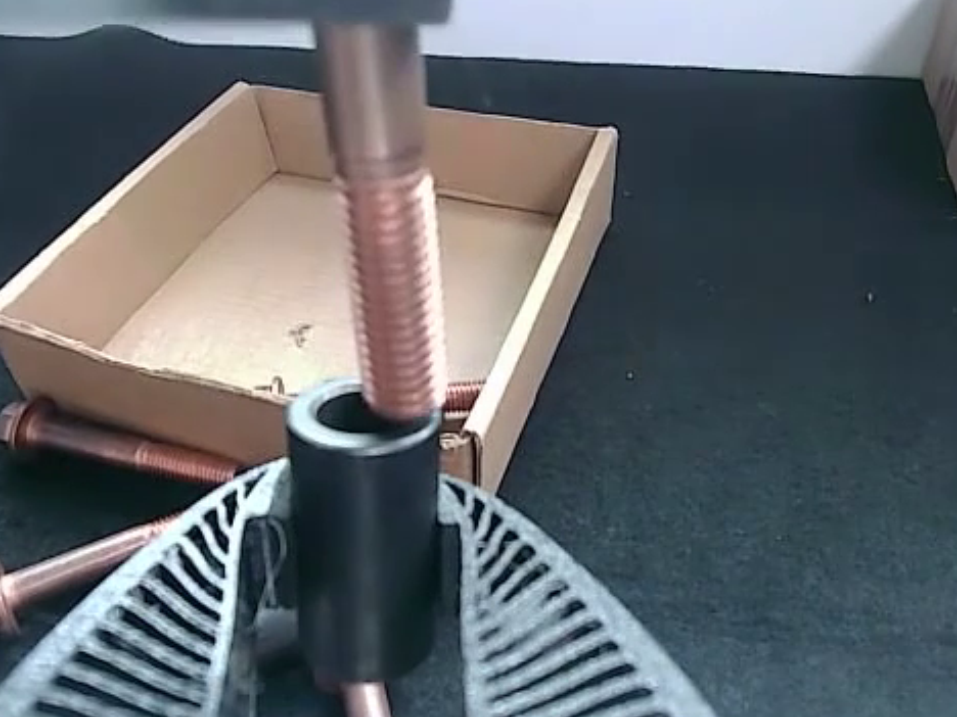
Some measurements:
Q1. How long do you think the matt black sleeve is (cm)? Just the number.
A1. 3.9

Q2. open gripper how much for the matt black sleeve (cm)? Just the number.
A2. 1.9

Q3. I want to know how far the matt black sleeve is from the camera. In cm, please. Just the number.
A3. 11.5

